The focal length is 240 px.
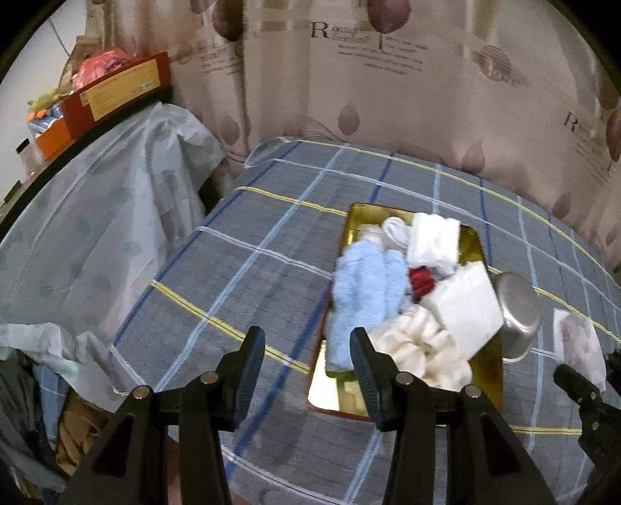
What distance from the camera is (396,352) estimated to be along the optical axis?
154 mm

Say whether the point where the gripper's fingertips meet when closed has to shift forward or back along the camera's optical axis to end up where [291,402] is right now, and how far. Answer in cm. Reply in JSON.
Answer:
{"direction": "forward", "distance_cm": 6.1}

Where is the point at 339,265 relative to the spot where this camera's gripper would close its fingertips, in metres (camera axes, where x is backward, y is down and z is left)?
(-0.080, -0.037, -0.030)

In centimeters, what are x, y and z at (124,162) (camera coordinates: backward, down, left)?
(-46.6, -29.0, 50.2)

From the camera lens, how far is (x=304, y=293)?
0.869 ft

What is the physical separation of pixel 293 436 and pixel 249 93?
22.45 inches

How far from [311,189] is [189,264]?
8.96 inches

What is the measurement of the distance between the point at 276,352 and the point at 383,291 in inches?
4.66

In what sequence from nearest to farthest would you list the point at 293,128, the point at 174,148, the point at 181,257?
the point at 181,257 < the point at 293,128 < the point at 174,148

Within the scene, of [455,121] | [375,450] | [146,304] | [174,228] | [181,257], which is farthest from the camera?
[174,228]

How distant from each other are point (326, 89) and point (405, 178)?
0.867 feet

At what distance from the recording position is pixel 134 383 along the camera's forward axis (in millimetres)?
191

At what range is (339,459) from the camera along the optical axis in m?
0.16

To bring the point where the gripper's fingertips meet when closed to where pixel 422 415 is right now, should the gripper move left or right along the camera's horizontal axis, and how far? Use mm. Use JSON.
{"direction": "right", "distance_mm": 36}

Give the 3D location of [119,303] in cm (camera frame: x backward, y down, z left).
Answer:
(-55.8, 10.8, 57.3)

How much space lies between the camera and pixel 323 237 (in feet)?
1.04

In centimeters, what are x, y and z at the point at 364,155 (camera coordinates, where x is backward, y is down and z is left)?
(-45.2, -23.6, -12.2)

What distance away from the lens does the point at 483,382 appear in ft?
0.54

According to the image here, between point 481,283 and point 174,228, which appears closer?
point 481,283

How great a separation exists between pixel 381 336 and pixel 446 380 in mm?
64

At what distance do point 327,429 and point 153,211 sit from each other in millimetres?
678

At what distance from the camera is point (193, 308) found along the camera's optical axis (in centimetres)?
25.4

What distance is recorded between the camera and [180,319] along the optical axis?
24.4cm

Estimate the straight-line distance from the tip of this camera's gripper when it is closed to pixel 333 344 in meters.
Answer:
0.06

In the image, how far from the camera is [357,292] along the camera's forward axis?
18.8cm

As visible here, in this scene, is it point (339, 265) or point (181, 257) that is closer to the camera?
point (339, 265)
